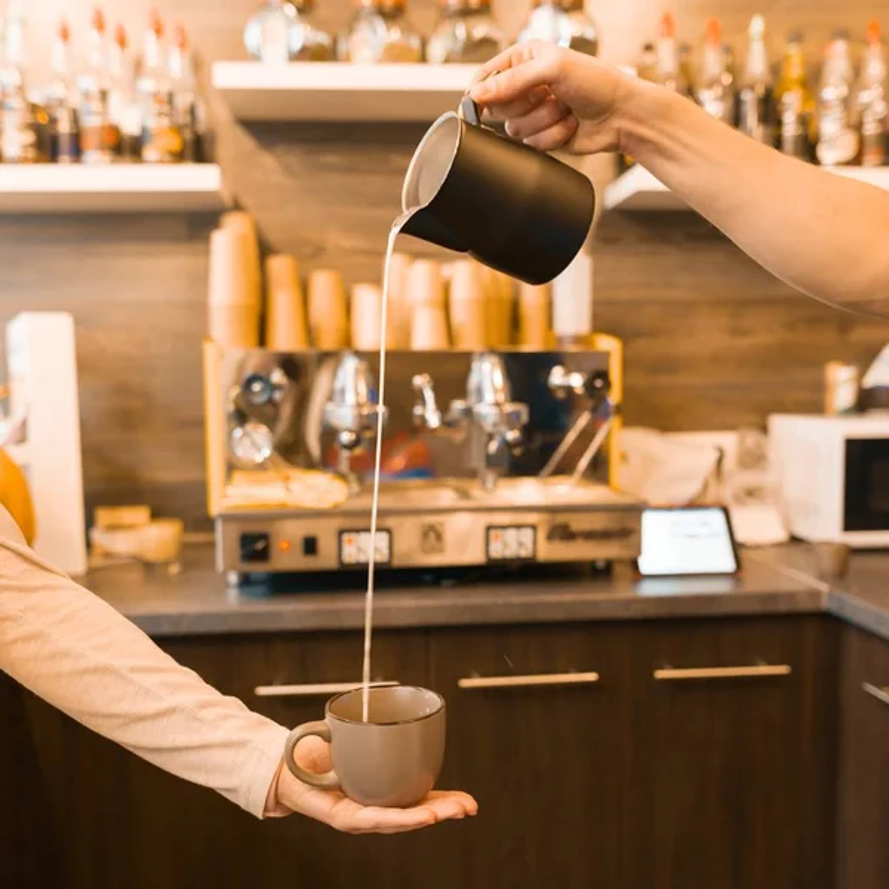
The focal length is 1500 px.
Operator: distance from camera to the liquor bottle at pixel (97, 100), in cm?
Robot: 279.7
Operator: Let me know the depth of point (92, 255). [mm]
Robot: 3067
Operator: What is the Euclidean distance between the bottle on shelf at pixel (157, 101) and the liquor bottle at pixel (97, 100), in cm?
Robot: 11.2
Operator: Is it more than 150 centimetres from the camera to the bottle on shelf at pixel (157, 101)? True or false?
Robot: true
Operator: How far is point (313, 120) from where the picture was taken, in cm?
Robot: 309.2
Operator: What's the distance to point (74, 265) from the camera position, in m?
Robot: 3.065
